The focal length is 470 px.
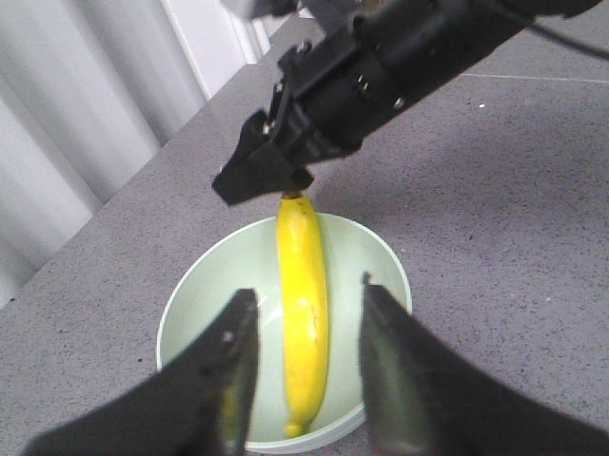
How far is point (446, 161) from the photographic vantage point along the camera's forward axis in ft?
1.813

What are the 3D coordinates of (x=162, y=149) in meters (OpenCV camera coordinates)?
(-0.215, -0.090, 0.707)

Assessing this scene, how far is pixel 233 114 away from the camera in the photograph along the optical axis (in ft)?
2.385

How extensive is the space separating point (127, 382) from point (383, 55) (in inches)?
14.88

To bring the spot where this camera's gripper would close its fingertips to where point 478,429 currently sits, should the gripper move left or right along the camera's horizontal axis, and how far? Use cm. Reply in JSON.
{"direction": "right", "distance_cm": 2.1}

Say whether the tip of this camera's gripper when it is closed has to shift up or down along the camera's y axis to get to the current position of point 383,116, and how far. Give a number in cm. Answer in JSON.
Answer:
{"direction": "up", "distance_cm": 8.8}

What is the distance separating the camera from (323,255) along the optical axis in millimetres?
420

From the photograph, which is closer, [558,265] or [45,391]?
[558,265]

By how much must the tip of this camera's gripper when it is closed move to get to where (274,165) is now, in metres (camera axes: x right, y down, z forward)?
(-0.019, -0.061, 0.186)

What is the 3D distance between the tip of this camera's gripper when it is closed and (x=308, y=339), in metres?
0.266

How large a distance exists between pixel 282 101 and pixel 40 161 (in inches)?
17.81

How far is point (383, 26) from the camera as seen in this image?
0.253m

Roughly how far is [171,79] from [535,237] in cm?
56.0

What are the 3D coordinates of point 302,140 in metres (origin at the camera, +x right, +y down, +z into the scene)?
(-0.002, -0.042, 0.285)

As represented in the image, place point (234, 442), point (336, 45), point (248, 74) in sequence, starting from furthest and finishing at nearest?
point (248, 74), point (336, 45), point (234, 442)

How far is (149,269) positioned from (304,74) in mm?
357

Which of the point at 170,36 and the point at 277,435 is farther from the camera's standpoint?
the point at 170,36

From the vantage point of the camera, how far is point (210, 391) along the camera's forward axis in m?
0.067

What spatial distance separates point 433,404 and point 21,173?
640 millimetres

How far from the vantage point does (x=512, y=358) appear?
0.381 m

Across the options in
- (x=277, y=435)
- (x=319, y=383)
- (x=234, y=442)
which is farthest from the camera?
(x=319, y=383)

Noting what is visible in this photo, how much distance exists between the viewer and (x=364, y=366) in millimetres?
103

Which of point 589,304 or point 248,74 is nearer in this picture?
point 589,304

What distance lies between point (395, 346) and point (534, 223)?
0.436 m

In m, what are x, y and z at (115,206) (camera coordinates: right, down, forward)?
(-0.256, -0.003, 0.637)

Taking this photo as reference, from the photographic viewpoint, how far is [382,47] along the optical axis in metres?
0.253

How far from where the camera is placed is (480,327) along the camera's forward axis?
40.4 cm
